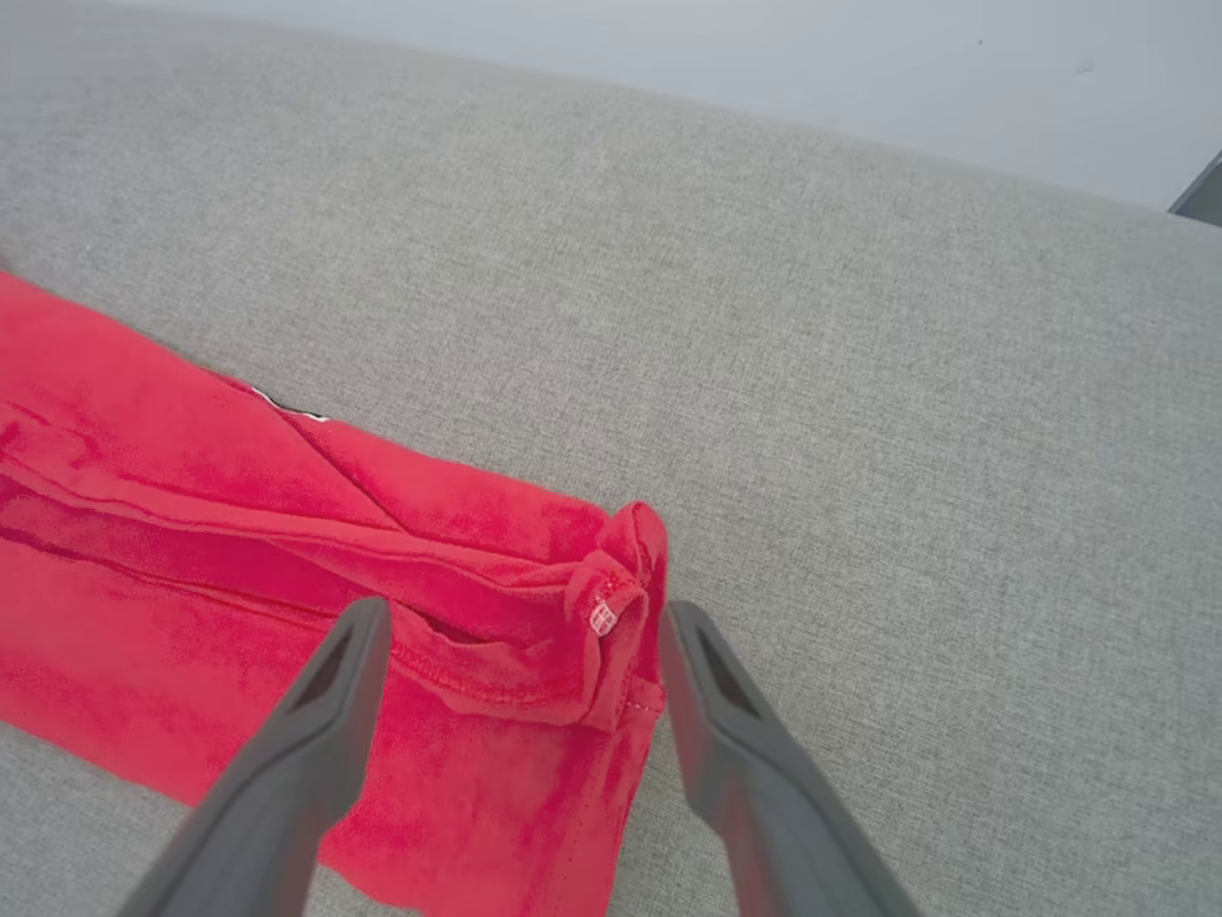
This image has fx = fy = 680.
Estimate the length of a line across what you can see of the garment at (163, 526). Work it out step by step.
Real size ≈ 13.6 cm
Edge pixels: (64, 748), (231, 378)
Size in pixels = √((231 - 64)² + (748 - 378)²) = 406 px
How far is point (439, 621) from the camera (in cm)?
20.1
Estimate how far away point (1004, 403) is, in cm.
24.6
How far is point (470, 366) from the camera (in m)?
0.26
